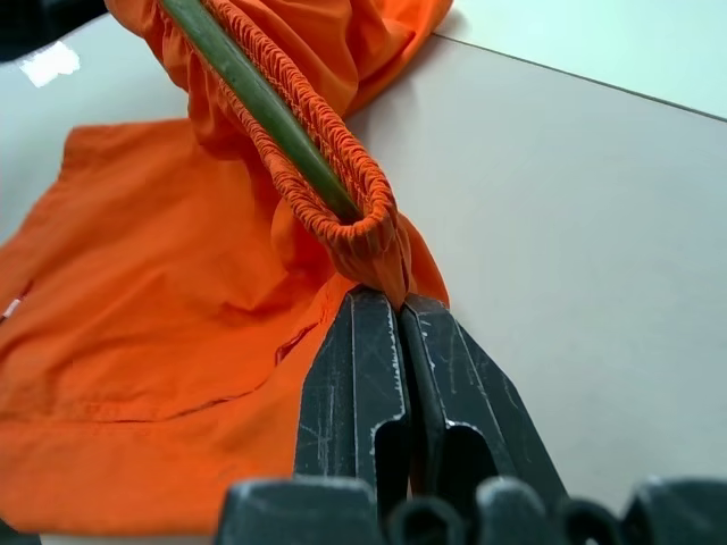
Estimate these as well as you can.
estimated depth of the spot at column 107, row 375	0.200m
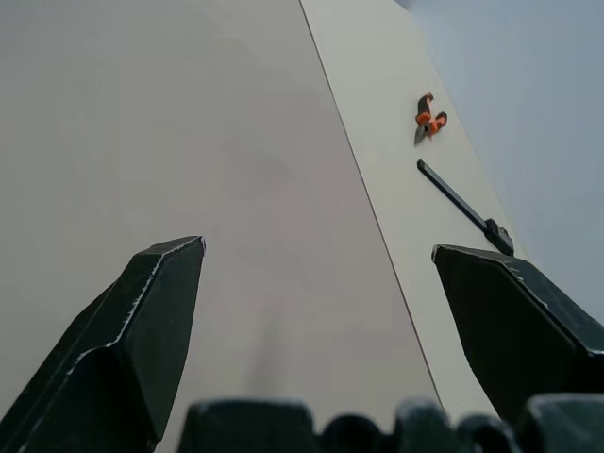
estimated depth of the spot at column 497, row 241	0.488m
